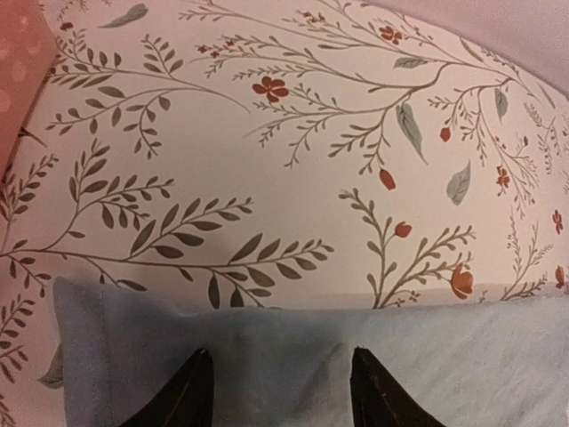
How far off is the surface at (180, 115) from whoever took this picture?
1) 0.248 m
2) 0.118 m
2) 0.118 m
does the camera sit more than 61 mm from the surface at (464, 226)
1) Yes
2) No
1) Yes
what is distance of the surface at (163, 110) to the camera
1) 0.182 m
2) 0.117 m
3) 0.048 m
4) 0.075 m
2) 0.117 m
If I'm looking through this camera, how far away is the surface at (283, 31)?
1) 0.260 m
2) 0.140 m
2) 0.140 m
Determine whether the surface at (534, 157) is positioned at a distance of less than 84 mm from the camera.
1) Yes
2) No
2) No
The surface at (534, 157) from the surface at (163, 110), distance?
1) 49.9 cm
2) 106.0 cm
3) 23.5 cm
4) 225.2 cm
3) 23.5 cm
